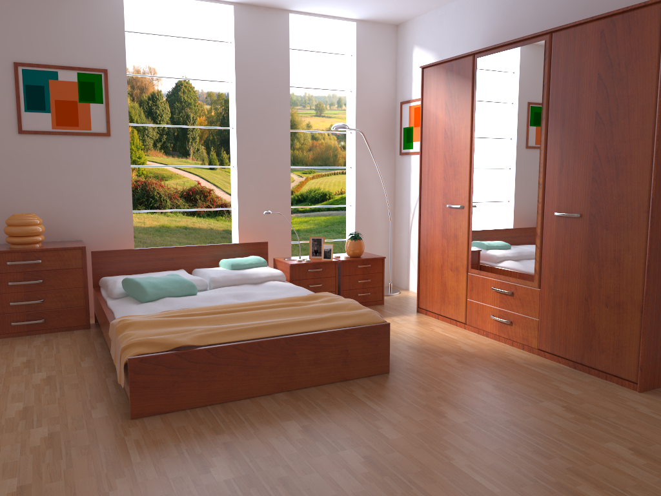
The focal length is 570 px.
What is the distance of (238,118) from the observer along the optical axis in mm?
4999

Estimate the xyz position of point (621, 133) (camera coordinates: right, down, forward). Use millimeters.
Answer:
(1533, -604, 3018)

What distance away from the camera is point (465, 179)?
4142 millimetres

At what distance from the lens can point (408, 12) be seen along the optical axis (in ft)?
17.0

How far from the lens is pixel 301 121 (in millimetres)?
7253

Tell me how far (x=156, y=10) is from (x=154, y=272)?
3663mm

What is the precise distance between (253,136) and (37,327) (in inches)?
91.3

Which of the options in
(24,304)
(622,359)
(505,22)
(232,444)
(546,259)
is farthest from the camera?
(505,22)

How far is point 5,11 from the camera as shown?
414 cm

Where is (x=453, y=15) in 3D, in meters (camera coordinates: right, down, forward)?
(1.04, -1.98, 4.86)

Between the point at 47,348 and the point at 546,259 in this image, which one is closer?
the point at 546,259

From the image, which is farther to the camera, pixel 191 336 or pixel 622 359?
pixel 622 359

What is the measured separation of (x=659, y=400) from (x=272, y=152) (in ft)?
11.7

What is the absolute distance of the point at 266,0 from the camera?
190 inches

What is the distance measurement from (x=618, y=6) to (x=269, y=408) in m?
3.13

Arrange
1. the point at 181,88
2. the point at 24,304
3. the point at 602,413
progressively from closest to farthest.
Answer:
the point at 602,413, the point at 24,304, the point at 181,88

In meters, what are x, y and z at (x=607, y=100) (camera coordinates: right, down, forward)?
(1.49, -0.79, 3.08)

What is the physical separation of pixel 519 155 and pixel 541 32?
0.74 meters

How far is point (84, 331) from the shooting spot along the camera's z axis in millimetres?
4186

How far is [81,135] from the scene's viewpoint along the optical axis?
4.45 m

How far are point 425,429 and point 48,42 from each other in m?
3.86

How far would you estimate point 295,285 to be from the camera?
13.9ft
